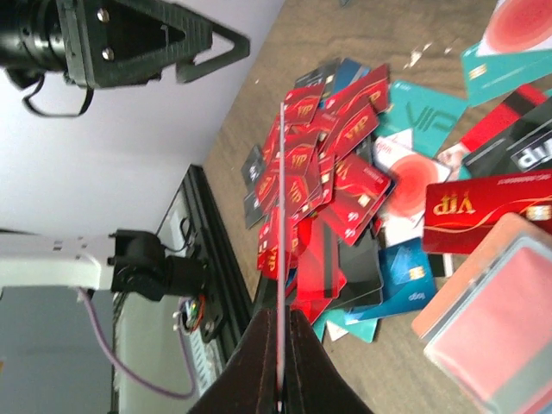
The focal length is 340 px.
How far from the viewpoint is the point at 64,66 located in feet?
0.85

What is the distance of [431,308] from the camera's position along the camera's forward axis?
23.0cm

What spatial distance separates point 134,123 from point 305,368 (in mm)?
693

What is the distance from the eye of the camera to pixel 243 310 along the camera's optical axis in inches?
17.45

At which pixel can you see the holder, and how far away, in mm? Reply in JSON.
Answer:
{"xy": [500, 336], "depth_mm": 188}

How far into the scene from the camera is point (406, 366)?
24.7cm

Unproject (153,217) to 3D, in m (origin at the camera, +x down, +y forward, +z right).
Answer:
(0.027, 0.820, -0.296)

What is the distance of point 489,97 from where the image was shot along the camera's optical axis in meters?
0.24

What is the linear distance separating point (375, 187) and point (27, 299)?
11.920ft

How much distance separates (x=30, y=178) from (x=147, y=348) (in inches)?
16.46

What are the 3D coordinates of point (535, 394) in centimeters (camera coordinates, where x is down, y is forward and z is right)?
(9.8, 17.4, 13.6)

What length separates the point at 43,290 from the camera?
3.07 meters

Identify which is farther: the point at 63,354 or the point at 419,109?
the point at 63,354

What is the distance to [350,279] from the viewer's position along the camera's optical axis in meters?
0.29

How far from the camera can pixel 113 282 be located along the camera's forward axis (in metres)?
0.44

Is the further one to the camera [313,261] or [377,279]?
[313,261]

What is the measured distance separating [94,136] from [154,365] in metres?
0.46

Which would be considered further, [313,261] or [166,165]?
[166,165]
